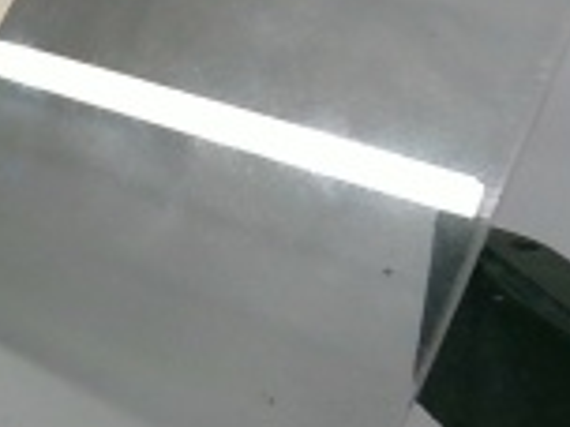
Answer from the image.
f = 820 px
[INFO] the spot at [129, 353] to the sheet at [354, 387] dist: 0.044 m.
